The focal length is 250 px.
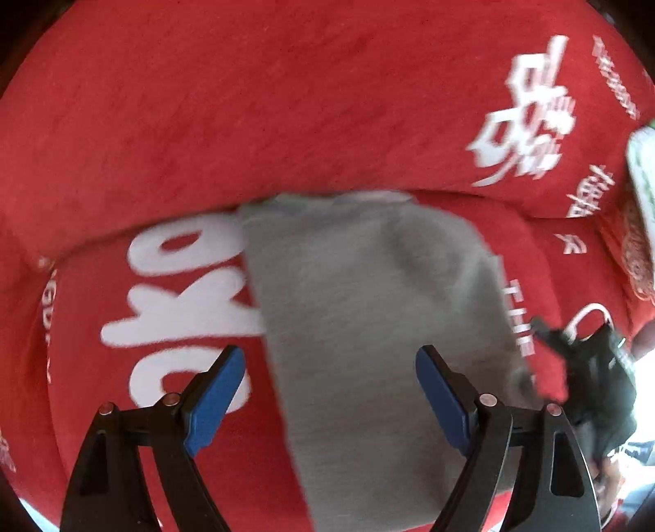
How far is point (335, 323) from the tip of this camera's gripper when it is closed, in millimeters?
54

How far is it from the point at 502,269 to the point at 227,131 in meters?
0.322

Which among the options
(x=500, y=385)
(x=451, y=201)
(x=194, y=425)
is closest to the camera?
(x=194, y=425)

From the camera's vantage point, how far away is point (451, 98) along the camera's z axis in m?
0.137

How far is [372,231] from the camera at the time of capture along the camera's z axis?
22.0 cm

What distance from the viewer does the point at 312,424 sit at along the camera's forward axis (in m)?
0.153

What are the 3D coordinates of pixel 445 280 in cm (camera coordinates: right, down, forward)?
(10.0, 0.3, 19.8)

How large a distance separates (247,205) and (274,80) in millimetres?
129

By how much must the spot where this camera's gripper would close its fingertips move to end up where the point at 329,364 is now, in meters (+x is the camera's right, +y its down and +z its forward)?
(0.001, 0.027, 0.041)

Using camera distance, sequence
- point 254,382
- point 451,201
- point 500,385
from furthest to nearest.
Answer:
point 451,201 → point 254,382 → point 500,385

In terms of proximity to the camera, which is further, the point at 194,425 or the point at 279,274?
the point at 279,274

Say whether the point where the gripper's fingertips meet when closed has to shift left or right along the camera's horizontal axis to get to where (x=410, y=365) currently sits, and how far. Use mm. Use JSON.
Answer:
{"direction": "right", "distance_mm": 61}

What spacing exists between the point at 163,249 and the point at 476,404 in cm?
26.0

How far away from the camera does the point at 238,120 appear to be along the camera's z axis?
0.129 metres

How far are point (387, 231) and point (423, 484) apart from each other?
8.23 inches

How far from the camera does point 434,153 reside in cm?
19.0

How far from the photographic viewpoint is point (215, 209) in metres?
0.226

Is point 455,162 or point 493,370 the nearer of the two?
point 493,370

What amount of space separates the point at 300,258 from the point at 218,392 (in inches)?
5.33

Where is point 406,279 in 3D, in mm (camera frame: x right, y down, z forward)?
(65, 1, 203)

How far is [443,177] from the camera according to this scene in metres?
0.230

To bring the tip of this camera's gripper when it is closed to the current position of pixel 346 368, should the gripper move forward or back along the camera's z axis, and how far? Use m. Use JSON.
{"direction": "forward", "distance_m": 0.040}

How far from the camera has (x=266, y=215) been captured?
223 mm

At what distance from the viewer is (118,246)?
198 millimetres

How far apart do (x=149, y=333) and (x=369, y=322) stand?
7.50 inches

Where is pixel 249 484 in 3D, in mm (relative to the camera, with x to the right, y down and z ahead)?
(-64, 169, 148)

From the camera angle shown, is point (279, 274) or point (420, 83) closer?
point (420, 83)
